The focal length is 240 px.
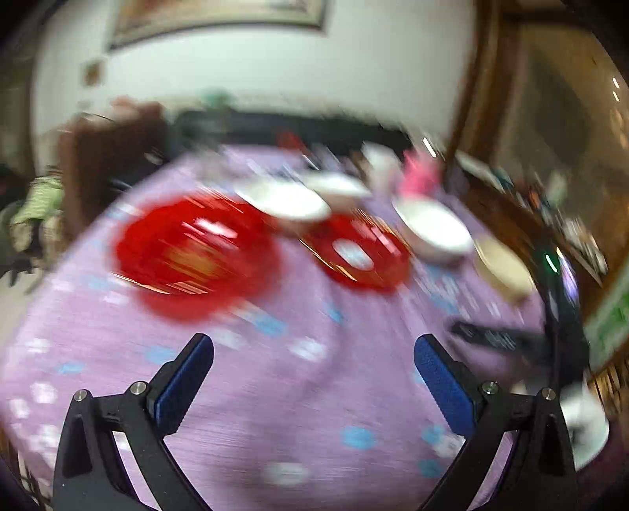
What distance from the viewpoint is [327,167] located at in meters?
0.525

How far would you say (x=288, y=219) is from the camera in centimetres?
32.9

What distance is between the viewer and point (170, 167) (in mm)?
503

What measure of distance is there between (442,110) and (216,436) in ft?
7.453

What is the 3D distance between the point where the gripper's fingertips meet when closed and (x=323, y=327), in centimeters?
9.5

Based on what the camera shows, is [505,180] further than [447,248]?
Yes

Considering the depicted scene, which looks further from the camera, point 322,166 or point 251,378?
point 322,166

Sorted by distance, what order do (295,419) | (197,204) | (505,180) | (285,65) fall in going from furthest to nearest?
1. (285,65)
2. (505,180)
3. (197,204)
4. (295,419)

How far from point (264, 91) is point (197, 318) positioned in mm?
1791

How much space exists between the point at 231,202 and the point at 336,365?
0.898 feet

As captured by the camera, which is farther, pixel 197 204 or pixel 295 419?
pixel 197 204

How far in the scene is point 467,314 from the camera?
10.71 inches

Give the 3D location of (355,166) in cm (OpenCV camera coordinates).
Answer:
(9.4, -22.5, 51.7)

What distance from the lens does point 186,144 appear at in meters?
1.317

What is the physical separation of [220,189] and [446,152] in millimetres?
1755

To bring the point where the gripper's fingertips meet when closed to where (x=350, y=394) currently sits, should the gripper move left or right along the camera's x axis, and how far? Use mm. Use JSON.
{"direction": "right", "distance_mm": 29}

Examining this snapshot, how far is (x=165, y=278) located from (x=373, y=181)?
498 millimetres

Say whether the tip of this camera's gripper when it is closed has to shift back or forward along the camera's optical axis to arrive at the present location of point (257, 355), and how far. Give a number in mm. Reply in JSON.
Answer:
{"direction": "forward", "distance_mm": 54}

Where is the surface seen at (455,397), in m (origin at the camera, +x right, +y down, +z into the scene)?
(0.050, 0.047, 0.065)

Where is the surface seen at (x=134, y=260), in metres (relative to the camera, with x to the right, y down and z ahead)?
(-0.220, -0.006, 0.237)

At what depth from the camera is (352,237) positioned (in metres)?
0.362

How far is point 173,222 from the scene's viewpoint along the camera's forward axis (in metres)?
0.300

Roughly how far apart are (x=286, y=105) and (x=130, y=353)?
182.2 centimetres

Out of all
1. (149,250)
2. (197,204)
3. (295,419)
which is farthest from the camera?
(197,204)

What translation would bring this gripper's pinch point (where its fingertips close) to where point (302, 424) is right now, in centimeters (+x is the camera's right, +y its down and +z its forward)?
(-0.8, 7.9, 1.4)

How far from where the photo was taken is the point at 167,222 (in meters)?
0.297

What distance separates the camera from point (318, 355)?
19.6 centimetres
